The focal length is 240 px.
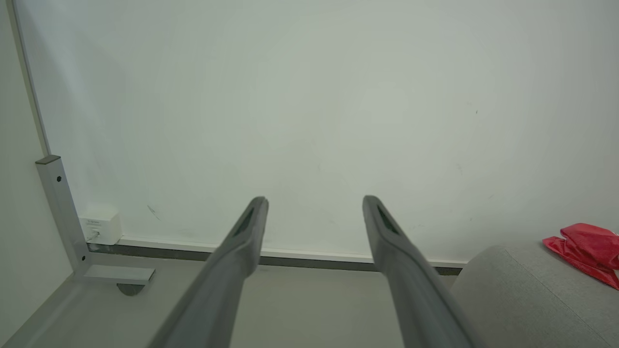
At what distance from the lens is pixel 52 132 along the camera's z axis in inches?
22.48

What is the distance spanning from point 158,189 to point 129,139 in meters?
0.150

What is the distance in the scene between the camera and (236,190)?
2.253 feet

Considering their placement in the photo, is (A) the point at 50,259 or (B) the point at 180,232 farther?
(B) the point at 180,232

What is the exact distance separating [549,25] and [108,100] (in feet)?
3.692

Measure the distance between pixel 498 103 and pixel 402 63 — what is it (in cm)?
30.9

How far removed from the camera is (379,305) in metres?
0.742

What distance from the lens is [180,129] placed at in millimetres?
600

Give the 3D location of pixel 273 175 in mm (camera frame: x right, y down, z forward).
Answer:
(-105, -26, 676)

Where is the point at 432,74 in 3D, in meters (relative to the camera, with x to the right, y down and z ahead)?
(0.313, -0.282, 0.593)

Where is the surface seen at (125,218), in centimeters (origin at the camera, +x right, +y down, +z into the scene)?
(-55.6, 10.3, 69.4)

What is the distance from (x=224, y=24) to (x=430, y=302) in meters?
0.636

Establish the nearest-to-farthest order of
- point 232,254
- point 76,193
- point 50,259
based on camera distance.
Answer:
point 232,254 < point 50,259 < point 76,193

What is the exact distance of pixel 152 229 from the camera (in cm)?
71.8

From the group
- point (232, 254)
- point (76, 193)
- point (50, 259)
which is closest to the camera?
point (232, 254)

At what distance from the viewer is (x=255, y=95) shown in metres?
0.582

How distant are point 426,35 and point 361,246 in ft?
2.100

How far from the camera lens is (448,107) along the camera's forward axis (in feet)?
2.070

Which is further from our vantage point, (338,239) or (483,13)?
(338,239)

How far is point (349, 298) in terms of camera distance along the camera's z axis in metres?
0.750

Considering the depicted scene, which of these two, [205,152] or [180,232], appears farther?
[180,232]

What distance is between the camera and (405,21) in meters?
0.538

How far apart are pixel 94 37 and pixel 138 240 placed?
1.826 ft
